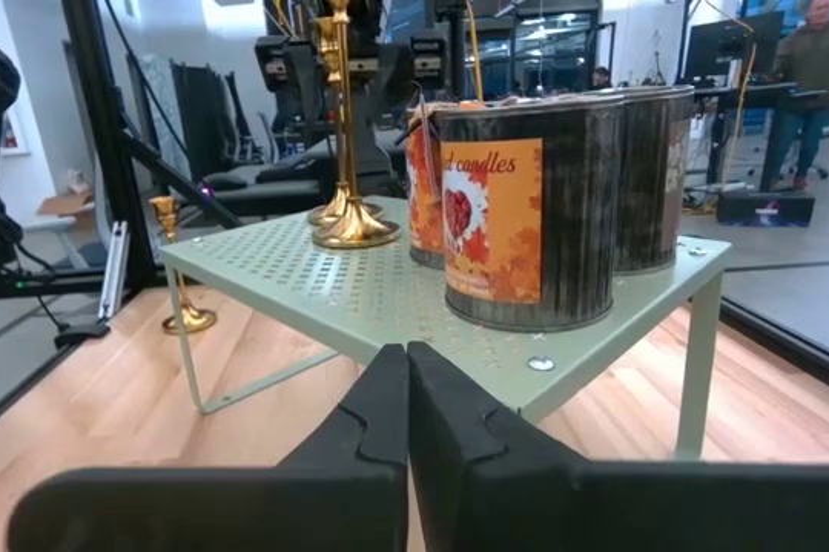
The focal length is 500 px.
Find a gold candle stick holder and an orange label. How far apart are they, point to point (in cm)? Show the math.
Gold candle stick holder: at (200, 319), depth ≈ 62.7 cm
Orange label: at (493, 169), depth ≈ 17.0 cm
Gap across the image ≈ 26.4 cm
Depth gap = 62.7 - 17.0 = 45.7 cm
Straight-line distance = sqrt(gap across the image^2 + depth gap^2) = sqrt(26.4^2 + 45.7^2) = 52.8 cm
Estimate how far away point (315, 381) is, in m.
0.478
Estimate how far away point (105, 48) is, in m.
0.673
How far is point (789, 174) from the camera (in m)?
3.338
